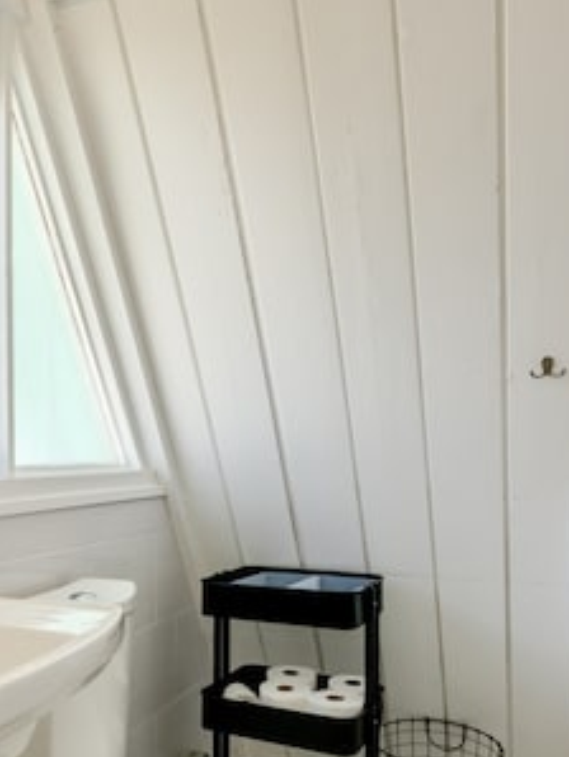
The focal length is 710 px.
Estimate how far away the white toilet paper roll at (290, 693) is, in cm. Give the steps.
Endpoints: (260, 688), (313, 692)
Actual span ~ 13.5 cm
Apparent span = sqrt((313 - 260)**2 + (692 - 688)**2) = 53 px
Depth = focal length * actual span / apparent span = 710 * 13.5 / 53 = 180.8 cm
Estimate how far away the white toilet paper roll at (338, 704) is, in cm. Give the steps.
Endpoints: (307, 702), (363, 706)
Actual span ~ 13.8 cm
Apparent span = sqrt((363 - 307)**2 + (706 - 702)**2) = 56 px
Depth = focal length * actual span / apparent span = 710 * 13.8 / 56 = 175.0 cm
